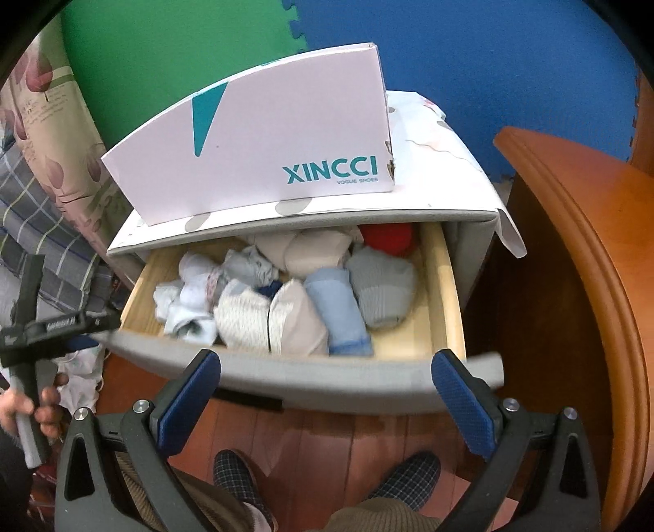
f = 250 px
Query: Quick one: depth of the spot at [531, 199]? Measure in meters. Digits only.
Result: 0.207
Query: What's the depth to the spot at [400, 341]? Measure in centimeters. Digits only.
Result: 25.9
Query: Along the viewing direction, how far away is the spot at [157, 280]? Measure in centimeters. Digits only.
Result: 33.4
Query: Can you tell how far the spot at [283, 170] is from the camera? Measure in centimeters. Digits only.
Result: 18.4
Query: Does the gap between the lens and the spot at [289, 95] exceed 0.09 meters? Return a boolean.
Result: true
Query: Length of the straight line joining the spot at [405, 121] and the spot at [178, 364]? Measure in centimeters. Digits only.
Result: 37.8
